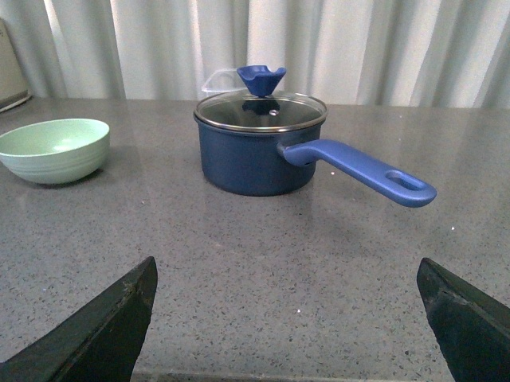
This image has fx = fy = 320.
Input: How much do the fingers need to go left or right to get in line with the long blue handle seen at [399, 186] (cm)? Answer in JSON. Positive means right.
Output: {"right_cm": 9.4}
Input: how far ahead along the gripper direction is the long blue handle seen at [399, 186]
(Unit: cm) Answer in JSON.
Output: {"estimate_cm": 12.1}
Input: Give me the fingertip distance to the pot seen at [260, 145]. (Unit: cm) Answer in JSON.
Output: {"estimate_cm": 26.5}
